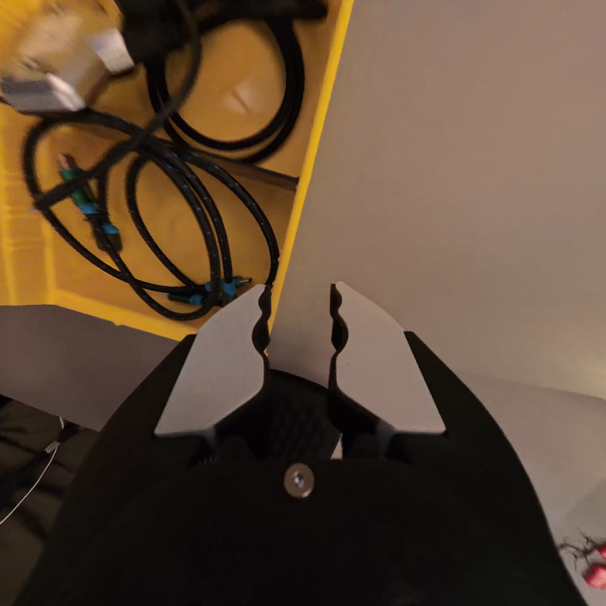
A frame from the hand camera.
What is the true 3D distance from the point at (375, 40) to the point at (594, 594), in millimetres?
729 millimetres.
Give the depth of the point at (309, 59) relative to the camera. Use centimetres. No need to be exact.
20 centimetres.
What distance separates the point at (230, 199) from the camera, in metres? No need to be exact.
0.24 metres.
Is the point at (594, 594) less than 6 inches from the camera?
No.
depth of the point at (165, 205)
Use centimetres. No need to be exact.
24 centimetres.
